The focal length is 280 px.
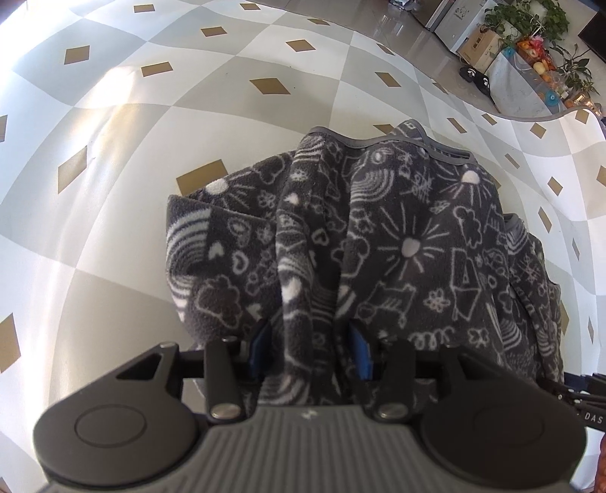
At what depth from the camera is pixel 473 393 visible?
2.32 inches

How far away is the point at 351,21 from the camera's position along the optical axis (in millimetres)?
1323

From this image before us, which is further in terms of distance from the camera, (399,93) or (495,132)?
(495,132)

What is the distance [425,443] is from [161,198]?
22.1 centimetres

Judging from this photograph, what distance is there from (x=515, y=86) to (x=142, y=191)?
78.88 inches

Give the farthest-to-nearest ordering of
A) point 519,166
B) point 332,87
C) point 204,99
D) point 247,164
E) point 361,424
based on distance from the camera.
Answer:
1. point 519,166
2. point 332,87
3. point 204,99
4. point 247,164
5. point 361,424

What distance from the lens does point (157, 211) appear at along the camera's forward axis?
0.621ft

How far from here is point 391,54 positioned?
0.508m

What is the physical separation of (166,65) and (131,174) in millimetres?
221

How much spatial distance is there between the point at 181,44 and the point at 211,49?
58 millimetres

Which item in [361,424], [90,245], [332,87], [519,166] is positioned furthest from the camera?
[519,166]

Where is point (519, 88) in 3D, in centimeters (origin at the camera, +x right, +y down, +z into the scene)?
(129.2, -106.2, 112.3)

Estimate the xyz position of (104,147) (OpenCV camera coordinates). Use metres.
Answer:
(-0.203, -0.113, 0.209)

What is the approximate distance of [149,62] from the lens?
0.283 m

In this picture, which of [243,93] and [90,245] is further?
[243,93]

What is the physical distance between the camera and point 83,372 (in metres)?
0.138

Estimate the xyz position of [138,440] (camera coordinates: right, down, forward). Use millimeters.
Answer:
(-37, 39, 44)

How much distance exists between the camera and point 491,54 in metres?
1.243

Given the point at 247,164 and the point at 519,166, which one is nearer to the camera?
the point at 247,164

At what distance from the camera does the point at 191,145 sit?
0.221m

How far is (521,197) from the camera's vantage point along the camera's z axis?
0.374m

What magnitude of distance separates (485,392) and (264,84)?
36.7 centimetres

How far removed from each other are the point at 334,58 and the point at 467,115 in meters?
0.363
